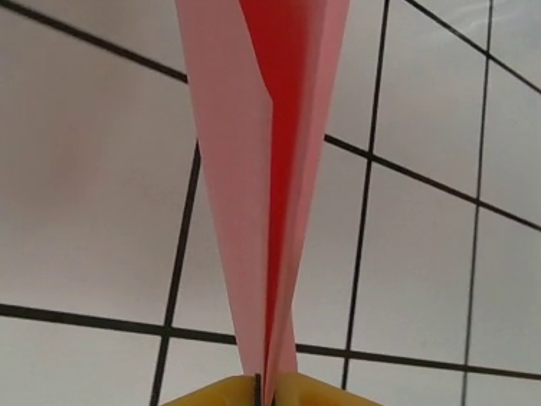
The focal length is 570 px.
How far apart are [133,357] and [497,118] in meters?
0.285

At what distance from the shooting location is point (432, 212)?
0.326m

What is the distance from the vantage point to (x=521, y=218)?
38.8 cm

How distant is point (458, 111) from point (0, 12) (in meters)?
0.262

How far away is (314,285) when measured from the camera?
0.872 feet

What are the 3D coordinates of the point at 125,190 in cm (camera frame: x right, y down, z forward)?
(-5.4, -0.5, 21.1)

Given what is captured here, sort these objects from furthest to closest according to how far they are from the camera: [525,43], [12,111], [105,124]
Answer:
[525,43] → [105,124] → [12,111]

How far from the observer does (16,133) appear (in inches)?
7.38

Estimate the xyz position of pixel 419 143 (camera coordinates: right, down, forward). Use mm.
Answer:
(84, -34, 323)

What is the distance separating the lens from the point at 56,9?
0.651 ft

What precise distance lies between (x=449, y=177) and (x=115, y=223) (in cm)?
21.0

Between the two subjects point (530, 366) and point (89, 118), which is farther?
point (530, 366)

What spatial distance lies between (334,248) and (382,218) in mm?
38

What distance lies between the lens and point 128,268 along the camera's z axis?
20.9 cm

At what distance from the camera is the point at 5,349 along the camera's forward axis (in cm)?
18.1

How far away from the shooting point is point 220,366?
0.232m

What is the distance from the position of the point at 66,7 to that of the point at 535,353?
35.7cm

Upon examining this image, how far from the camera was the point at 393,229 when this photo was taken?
304 millimetres

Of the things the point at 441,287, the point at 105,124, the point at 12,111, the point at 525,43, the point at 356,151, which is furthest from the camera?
the point at 525,43

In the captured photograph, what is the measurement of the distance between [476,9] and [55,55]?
0.283 metres

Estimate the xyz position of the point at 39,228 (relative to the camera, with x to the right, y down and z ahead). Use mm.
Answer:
(-78, 9, 190)

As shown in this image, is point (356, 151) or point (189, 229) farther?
point (356, 151)

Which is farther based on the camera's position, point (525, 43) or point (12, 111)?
point (525, 43)
